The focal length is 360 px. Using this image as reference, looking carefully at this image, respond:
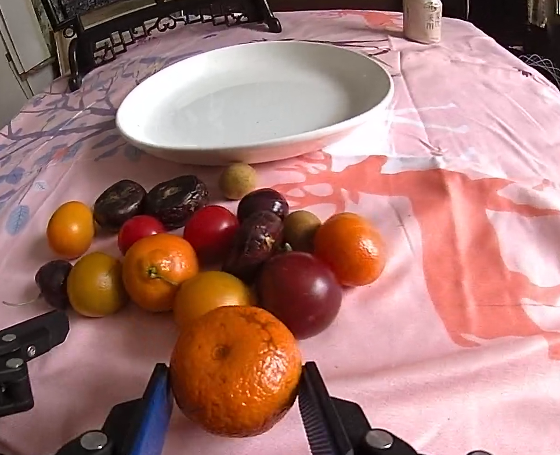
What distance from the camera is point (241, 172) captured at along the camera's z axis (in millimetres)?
232

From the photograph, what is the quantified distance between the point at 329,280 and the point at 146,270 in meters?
0.086

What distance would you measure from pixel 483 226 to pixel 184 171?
221 millimetres

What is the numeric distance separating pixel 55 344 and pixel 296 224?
5.55 inches

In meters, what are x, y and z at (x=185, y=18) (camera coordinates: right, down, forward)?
(-0.165, -0.410, 0.586)

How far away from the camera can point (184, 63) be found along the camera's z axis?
386mm

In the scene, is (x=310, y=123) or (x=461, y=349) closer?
(x=461, y=349)

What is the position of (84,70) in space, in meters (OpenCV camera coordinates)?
(-0.364, -0.323, 0.574)

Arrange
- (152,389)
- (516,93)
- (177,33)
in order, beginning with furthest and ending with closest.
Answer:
1. (177,33)
2. (516,93)
3. (152,389)

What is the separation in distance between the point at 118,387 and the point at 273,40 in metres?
0.540

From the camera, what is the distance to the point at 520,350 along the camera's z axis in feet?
0.454

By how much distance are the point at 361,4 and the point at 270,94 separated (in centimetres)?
103.1

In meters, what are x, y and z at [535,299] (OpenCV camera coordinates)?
(0.148, 0.033, 0.163)

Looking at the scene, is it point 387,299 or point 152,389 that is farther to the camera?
point 387,299

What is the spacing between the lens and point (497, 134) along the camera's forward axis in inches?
11.08

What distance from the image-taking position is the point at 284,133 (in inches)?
11.37

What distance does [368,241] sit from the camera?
6.71 inches

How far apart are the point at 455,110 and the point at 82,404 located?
383mm

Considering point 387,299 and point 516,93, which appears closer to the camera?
point 387,299

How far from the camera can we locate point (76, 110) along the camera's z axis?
1.454ft

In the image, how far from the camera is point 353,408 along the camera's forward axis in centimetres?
8.4

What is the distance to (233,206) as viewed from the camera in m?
0.237

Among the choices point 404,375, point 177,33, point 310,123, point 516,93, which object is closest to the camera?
point 404,375
